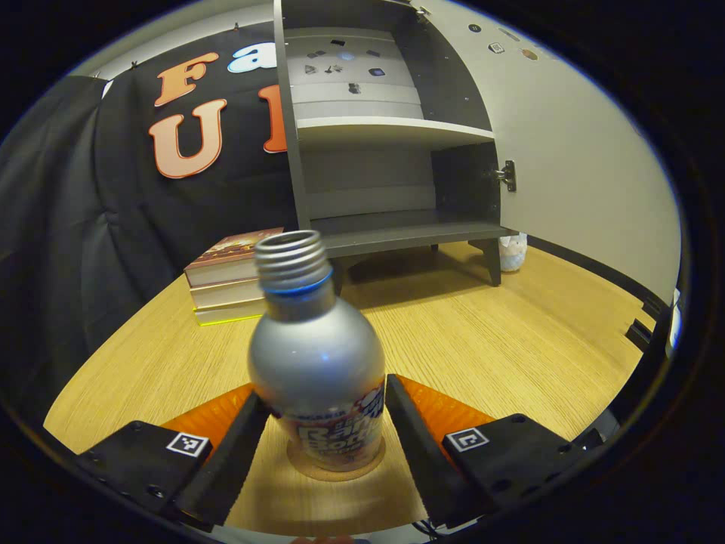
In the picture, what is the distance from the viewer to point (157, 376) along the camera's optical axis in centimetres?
22.7

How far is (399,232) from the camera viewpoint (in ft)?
1.280

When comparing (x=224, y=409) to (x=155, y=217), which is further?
(x=155, y=217)

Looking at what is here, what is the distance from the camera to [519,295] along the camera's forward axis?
1.326ft

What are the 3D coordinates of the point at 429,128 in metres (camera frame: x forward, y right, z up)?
(0.307, 0.113, 0.249)

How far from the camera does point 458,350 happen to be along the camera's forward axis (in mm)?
291

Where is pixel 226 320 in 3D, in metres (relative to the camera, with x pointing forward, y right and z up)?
(0.392, -0.248, -0.103)

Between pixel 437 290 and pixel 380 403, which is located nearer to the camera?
pixel 380 403

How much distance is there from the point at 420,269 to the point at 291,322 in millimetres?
492

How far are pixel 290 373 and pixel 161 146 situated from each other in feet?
3.180

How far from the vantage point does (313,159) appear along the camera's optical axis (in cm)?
51.5

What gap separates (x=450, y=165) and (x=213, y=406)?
62.4 centimetres

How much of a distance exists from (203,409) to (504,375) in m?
0.301

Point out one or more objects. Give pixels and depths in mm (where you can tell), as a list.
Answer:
- wooden table (520, 356): 257 mm
- capless bottle (319, 363): 90 mm
- round coaster (335, 472)

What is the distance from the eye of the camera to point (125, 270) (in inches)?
22.63

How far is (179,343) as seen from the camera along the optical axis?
31.5 cm

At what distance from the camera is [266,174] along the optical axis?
2.187ft

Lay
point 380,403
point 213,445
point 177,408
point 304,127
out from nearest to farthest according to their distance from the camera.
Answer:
point 213,445
point 380,403
point 177,408
point 304,127
